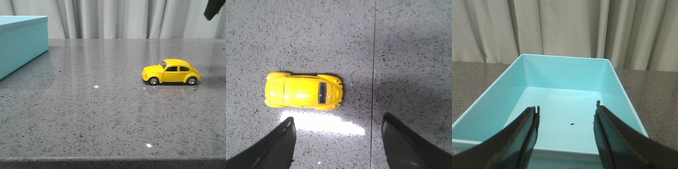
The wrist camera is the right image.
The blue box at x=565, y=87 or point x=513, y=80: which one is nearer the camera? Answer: point x=513, y=80
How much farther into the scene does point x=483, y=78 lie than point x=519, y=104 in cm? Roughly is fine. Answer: 12 cm
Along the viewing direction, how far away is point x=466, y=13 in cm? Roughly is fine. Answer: 59 cm
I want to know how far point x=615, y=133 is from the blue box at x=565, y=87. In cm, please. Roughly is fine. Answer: 42 cm
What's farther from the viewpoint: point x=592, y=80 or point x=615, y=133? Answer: point x=592, y=80
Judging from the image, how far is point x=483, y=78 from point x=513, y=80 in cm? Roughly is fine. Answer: 20 cm
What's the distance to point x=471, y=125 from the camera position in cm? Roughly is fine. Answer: 25 cm
